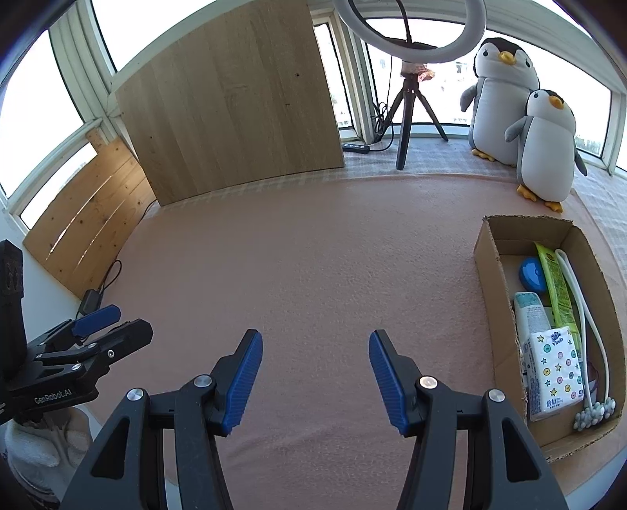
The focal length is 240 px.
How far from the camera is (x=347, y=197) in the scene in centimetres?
38.9

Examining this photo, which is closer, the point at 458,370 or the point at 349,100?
the point at 458,370

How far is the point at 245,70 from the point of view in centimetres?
33.0

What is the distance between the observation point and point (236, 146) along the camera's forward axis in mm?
453

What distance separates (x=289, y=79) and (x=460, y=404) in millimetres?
496

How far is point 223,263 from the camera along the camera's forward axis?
14.55 inches

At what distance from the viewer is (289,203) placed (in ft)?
1.38

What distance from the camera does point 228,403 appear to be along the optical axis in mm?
70

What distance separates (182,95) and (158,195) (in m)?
0.31

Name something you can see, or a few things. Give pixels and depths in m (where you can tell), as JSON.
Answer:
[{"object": "white tube", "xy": [530, 316]}, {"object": "tissue pack", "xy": [555, 371]}, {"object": "white cord", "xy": [588, 314]}, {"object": "tripod", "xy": [408, 98], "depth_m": 0.336}, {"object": "cardboard box", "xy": [495, 283], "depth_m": 0.191}, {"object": "green packet", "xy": [557, 285]}]

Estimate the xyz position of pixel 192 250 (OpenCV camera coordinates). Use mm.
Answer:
(-231, -42, 417)

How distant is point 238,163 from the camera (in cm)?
48.2

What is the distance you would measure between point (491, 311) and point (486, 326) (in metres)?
0.02

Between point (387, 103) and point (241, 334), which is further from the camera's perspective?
point (387, 103)

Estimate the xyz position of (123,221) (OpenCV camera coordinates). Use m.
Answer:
(-0.569, -0.151, 0.543)

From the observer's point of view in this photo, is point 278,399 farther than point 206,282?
No

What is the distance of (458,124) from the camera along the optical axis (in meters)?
0.44

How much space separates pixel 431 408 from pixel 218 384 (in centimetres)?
7.3
